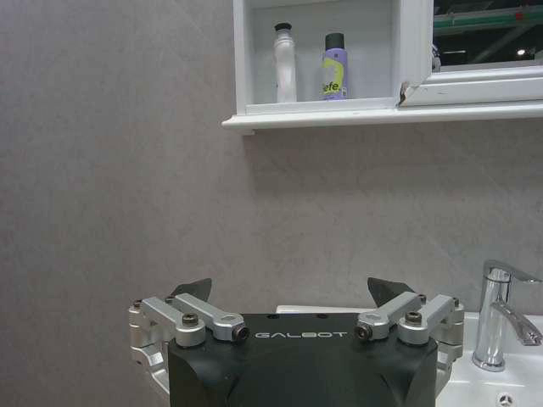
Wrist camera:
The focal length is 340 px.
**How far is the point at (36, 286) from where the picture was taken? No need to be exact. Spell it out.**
Thirty inches

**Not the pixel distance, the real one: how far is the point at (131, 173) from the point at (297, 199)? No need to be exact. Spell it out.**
Fourteen inches

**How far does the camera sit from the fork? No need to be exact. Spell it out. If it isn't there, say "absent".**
absent

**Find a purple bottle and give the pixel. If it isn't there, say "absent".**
(333, 69)

